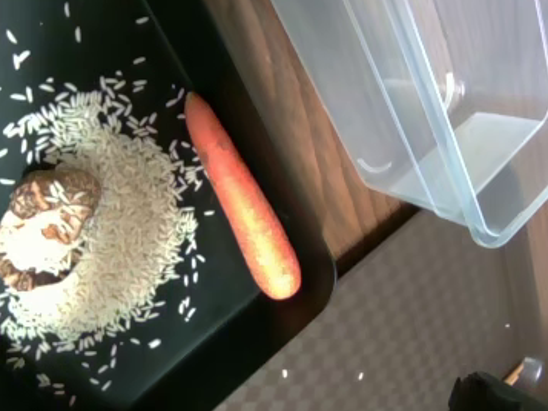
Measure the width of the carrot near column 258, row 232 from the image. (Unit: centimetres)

2.3 cm

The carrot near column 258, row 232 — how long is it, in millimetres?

133 mm

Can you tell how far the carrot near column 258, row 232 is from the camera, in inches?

11.4 in

